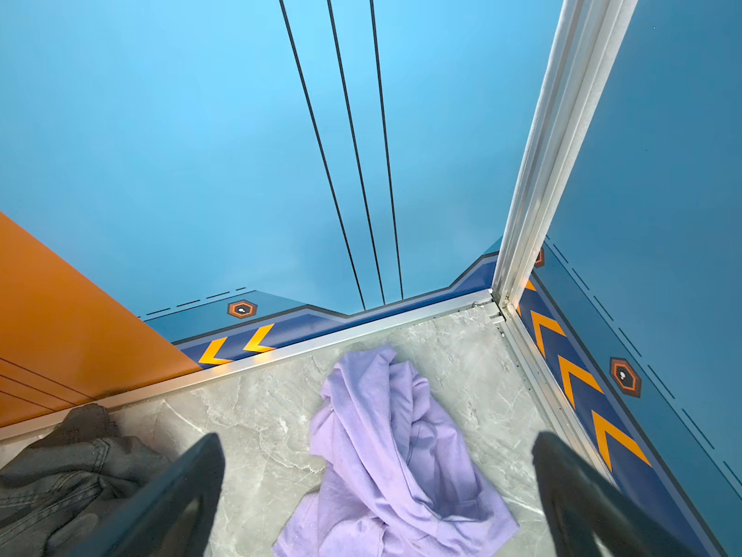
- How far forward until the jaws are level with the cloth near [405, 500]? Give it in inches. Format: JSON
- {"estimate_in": 5.5}
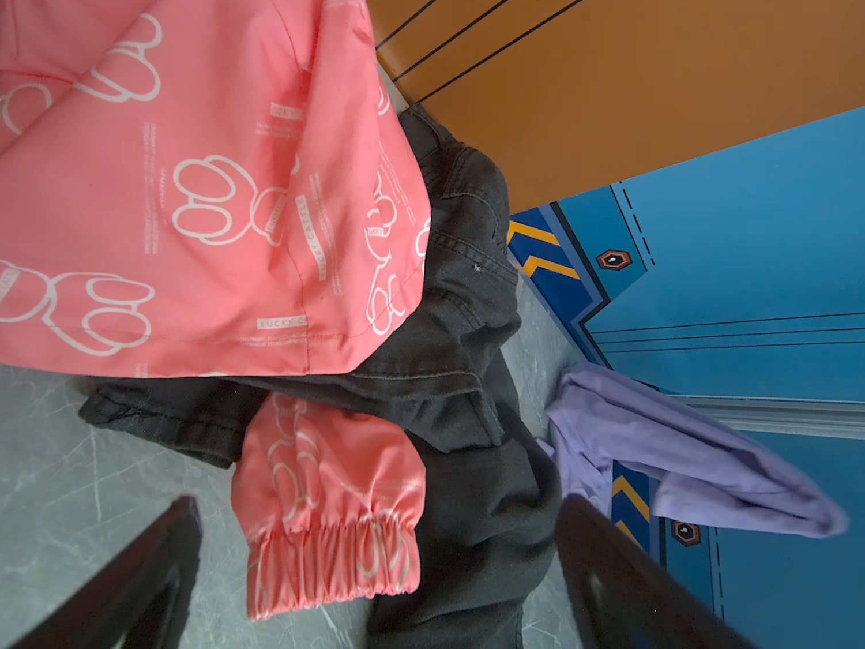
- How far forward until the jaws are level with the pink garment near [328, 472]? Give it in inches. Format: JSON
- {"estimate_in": 2.8}
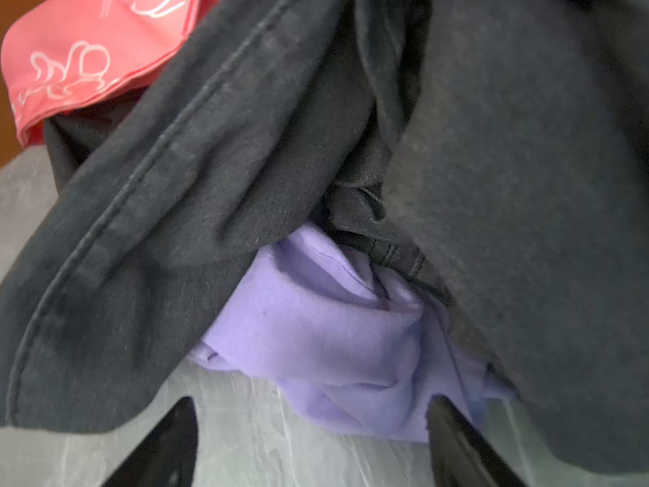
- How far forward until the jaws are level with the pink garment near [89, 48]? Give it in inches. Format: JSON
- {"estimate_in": 5.4}
